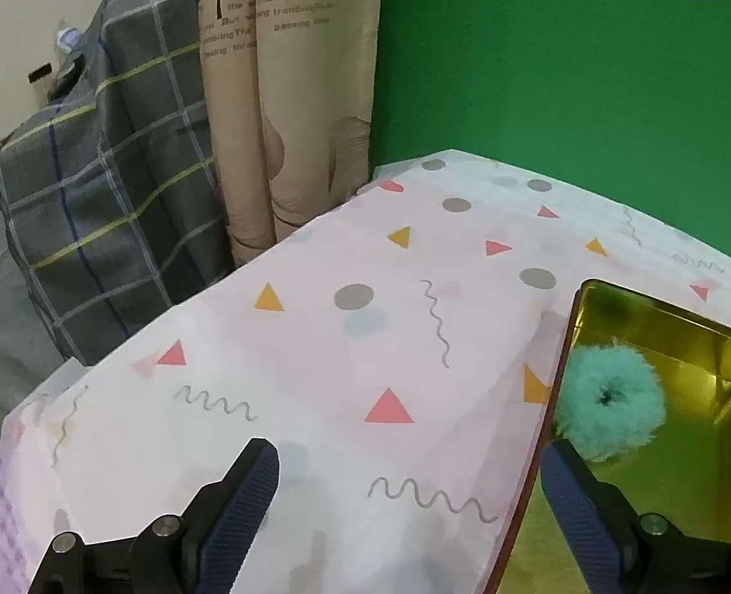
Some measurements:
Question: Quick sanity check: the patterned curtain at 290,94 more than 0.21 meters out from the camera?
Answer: Yes

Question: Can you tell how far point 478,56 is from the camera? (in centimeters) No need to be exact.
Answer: 45 centimeters

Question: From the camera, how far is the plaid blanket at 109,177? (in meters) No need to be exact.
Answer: 0.49 meters

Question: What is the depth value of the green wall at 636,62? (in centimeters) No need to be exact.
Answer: 31 centimeters

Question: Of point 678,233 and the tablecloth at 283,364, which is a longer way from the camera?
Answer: Point 678,233

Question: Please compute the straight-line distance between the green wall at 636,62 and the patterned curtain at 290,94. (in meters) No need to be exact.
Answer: 0.39 meters

